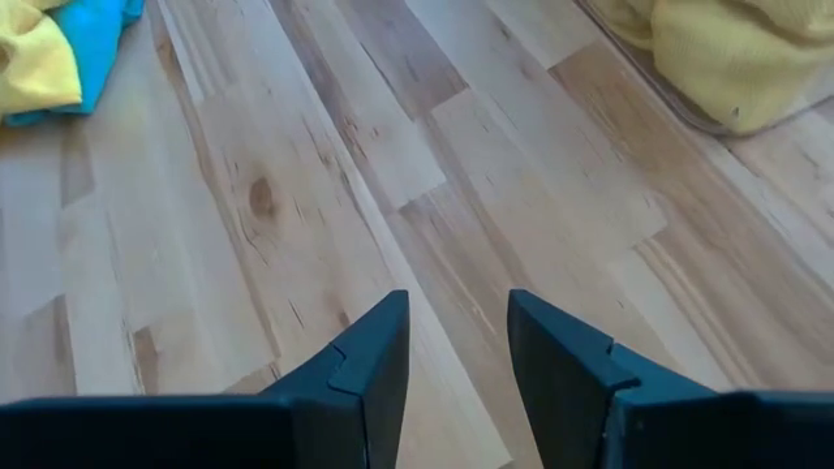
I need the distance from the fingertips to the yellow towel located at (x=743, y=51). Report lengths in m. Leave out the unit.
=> 0.189
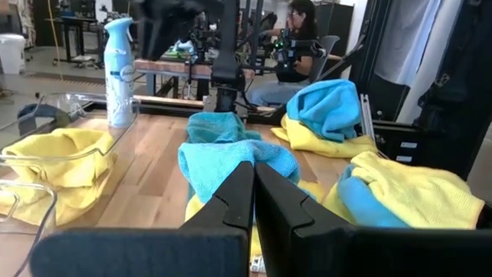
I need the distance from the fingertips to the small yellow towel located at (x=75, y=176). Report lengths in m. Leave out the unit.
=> 0.342
